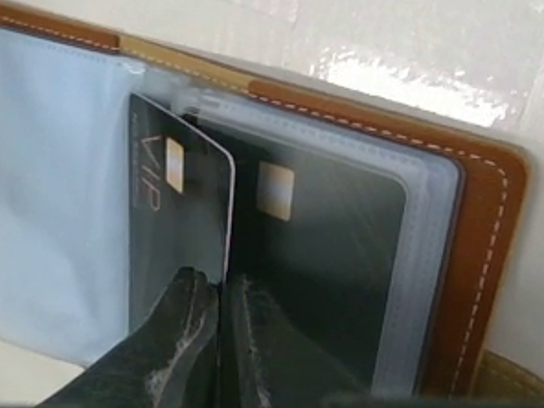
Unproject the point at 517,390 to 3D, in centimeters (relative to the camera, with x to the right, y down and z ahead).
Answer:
(4.7, 3.6, 14.1)

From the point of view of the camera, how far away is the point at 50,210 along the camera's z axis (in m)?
0.195

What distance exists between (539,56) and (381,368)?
2.70 inches

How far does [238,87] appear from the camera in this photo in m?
0.155

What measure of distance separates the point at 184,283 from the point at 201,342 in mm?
29

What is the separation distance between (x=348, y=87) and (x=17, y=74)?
9.4 cm

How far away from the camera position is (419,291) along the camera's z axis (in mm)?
142

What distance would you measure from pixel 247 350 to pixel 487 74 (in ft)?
0.217

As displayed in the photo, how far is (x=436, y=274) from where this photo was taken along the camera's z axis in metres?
0.140

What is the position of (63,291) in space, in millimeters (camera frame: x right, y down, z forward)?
(-58, 24, 201)

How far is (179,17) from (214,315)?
3.00 inches

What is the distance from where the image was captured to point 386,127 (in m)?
0.139

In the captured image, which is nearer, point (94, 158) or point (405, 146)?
point (405, 146)

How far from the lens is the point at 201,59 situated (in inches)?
6.29

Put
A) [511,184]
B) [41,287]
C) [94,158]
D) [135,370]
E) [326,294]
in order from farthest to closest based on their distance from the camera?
[41,287] > [94,158] > [326,294] > [511,184] > [135,370]

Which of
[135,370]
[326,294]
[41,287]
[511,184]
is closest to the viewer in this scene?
[135,370]

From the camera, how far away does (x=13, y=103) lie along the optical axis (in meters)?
0.191

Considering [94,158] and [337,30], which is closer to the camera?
[337,30]

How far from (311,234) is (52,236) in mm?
83

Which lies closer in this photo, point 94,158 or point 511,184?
point 511,184

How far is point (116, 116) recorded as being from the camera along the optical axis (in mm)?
172

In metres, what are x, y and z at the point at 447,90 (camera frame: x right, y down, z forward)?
(0.032, -0.020, 0.133)

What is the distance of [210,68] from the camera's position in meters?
0.159
